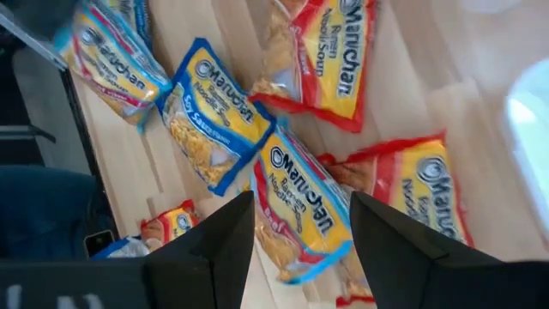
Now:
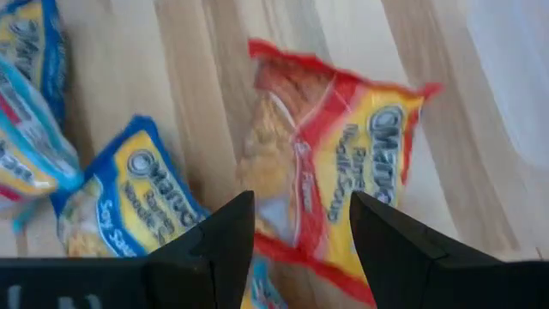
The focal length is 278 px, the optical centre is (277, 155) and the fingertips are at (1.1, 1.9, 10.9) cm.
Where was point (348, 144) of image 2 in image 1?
[328, 24]
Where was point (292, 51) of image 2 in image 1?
out of view
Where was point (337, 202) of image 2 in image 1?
[320, 62]
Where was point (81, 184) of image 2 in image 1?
[172, 89]
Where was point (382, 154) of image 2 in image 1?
[352, 26]
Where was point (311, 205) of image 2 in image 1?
[308, 71]
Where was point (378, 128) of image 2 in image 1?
[347, 8]
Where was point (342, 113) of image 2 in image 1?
[322, 4]
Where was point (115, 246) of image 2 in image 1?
[196, 123]
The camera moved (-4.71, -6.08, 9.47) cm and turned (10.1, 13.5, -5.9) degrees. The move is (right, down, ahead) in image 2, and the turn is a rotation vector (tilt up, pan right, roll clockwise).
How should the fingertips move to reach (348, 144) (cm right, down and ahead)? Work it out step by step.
Same point in image 1: (328, 24)
Lens distortion: small
Without the rotation = (328, 24) rotated by (-10.1, -13.5, 5.9) degrees = (271, 84)
Shift in x = 271 - 348 = -77 px
Pixels from centre = 271 - 277 = -6 px
Depth = (focal length * move right - pixels from centre * move ahead) / shift = (278 * (-4.71) - (-6) * 9.47) / (-77) = (-1309.38 - (-56.82)) / (-77) = -1252.56 / (-77) = 16.3 cm
Right of the camera = (x - centre x) * depth / focal length = (348 - 277) * 16.3 / 278 = 4.2 cm
Down from the camera = (y - centre y) * depth / focal length = (144 - 155) * 16.3 / 278 = -0.6 cm
From the fingertips = (right, down, depth) - fingertips = (4.2, -0.6, 16.3) - (1.1, 1.9, 10.9) = (3.1, -2.5, 5.4) cm
If I closed now, would that point be between the fingertips? no
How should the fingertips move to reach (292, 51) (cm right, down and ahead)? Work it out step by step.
Same point in image 1: out of view, so can't triangulate
Depth by eye ≈ 20.5 cm
Right of the camera = (x - centre x) * depth / focal length = (292 - 277) * 20.5 / 278 = 1.1 cm
Down from the camera = (y - centre y) * depth / focal length = (51 - 155) * 20.5 / 278 = -7.7 cm
From the fingertips = (right, down, depth) - fingertips = (1.1, -7.7, 20.5) - (1.1, 1.9, 10.9) = (0.0, -9.6, 9.6) cm
If I closed now, would that point be between the fingertips? no
